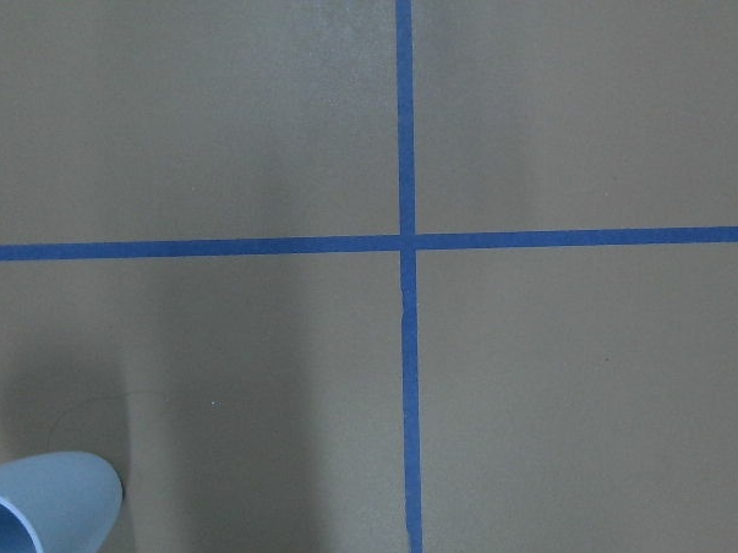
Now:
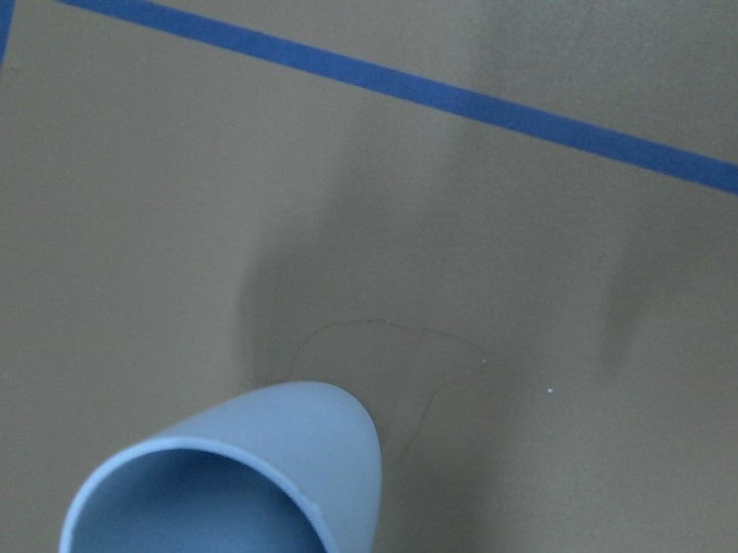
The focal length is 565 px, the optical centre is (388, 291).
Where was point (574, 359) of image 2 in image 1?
[222, 378]
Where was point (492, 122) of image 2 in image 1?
[123, 257]
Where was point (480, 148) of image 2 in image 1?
[121, 274]
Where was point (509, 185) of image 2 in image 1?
[146, 289]
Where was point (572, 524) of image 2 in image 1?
[260, 480]
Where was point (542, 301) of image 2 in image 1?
[191, 350]
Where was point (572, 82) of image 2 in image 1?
[160, 221]
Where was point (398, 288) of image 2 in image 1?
[101, 374]
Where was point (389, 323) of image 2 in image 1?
[104, 398]
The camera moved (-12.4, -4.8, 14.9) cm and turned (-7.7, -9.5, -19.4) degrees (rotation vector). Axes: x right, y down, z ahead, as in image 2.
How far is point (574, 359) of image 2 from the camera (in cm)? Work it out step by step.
Match in image 1: (222, 378)
Lens distortion: small
With the camera's turn undone = (222, 378) rotated by (7.7, 9.5, 19.4) degrees = (313, 259)
Shift in x = 313 − 574 = -261 px
Pixels from centre = 313 − 388 = -75 px
Depth = (focal length × move right − pixels from centre × move ahead) ÷ shift = (565 × (-12.4) − (-75) × 14.9) ÷ (-261) = (-7006 − (-1117.5)) ÷ (-261) = -5888.5 ÷ (-261) = 22.6 cm
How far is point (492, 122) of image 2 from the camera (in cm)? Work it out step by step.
Match in image 1: (123, 257)
Lens distortion: small
With the camera's turn undone = (123, 257) rotated by (7.7, 9.5, 19.4) degrees = (261, 116)
Shift in x = 261 − 492 = -231 px
Pixels from centre = 261 − 388 = -127 px
Depth = (focal length × move right − pixels from centre × move ahead) ÷ shift = (565 × (-12.4) − (-127) × 14.9) ÷ (-231) = (-7006 − (-1892.3)) ÷ (-231) = -5113.7 ÷ (-231) = 22.1 cm
